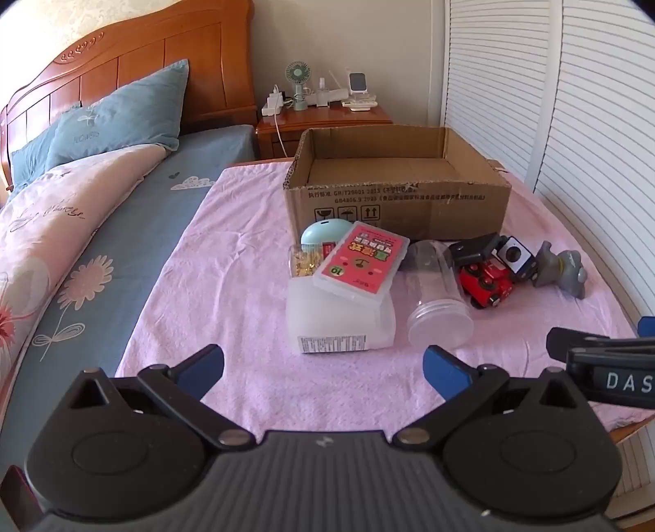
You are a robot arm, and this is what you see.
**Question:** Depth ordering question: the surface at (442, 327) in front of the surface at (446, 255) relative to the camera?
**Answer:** Yes.

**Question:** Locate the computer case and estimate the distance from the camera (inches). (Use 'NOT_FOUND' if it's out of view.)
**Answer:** NOT_FOUND

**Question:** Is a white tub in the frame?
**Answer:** Yes.

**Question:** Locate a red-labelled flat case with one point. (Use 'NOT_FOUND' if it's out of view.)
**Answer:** (360, 262)

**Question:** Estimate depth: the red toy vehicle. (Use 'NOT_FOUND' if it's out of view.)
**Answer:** 9.8 inches.

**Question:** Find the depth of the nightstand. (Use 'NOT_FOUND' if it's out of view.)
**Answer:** 38.0 inches.

